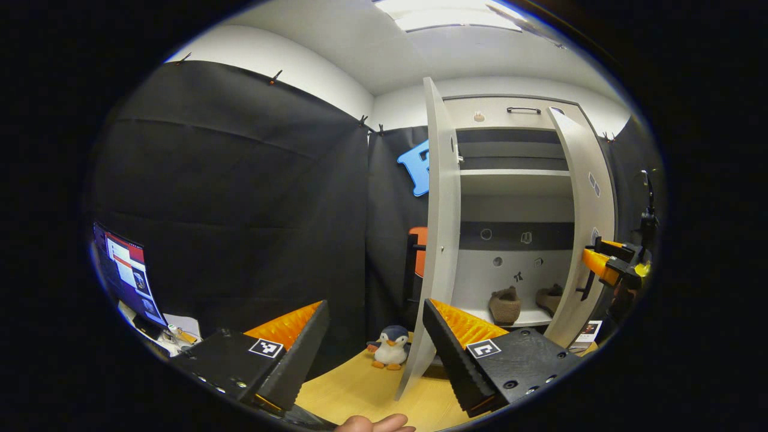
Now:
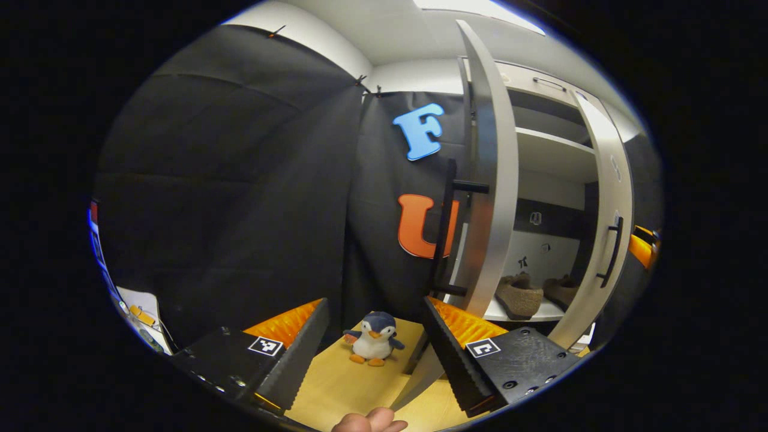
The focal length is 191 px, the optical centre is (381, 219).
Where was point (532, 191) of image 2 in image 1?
[521, 214]
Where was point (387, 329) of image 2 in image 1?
[401, 338]
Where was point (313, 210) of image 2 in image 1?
[336, 246]
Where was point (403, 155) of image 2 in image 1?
[409, 192]
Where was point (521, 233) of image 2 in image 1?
[513, 251]
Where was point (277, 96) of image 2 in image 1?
[293, 150]
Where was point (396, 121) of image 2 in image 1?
[400, 159]
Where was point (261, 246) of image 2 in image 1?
[295, 279]
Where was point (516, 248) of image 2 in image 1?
[510, 264]
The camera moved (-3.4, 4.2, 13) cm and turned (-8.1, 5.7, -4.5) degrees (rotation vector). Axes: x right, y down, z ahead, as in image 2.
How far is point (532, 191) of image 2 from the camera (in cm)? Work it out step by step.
Match in image 1: (521, 214)
Lens distortion: too large to triangulate
Depth ≈ 45.7 cm
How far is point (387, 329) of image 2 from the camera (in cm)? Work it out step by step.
Match in image 1: (401, 338)
Lens distortion: too large to triangulate
Depth ≈ 44.1 cm
